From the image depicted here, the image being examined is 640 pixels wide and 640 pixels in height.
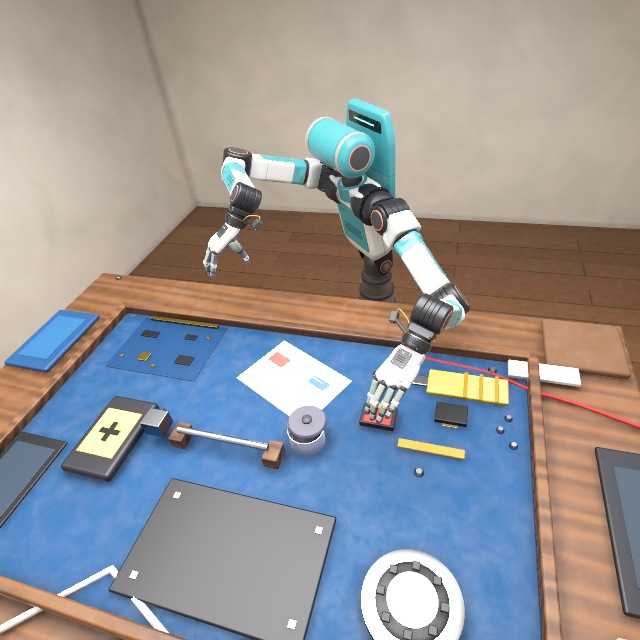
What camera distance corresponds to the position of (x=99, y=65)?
9.100 feet

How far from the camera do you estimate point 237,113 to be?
3.31 metres

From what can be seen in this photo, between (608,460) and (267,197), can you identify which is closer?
(608,460)

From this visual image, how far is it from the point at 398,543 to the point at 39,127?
2.68 metres

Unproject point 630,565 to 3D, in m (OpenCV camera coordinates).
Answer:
(0.599, 0.473, 0.880)

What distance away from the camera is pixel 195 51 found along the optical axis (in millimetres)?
3104

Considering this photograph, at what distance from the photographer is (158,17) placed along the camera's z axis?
3026 mm

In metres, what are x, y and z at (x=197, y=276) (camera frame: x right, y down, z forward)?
(-0.841, -0.299, 3.133)

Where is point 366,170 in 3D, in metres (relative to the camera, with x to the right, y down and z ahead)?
(0.142, -0.456, 1.392)

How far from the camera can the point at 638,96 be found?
2583mm

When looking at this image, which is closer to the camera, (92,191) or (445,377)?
(445,377)

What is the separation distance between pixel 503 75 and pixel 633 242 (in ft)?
4.45

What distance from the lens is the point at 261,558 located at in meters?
0.95

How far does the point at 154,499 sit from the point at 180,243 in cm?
270.1

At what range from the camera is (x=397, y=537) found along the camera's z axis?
3.171 ft

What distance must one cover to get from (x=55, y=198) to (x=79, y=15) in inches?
41.47

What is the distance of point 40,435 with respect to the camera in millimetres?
1265

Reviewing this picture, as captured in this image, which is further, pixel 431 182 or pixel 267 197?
pixel 267 197

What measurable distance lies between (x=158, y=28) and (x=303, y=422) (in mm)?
3128

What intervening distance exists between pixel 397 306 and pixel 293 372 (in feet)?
1.45

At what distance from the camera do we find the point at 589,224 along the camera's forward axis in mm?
3127

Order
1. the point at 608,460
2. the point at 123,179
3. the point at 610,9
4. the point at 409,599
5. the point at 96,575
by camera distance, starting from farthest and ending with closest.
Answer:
the point at 123,179 > the point at 610,9 > the point at 608,460 > the point at 96,575 > the point at 409,599

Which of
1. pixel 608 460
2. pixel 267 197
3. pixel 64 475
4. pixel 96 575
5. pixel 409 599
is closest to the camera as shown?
pixel 409 599
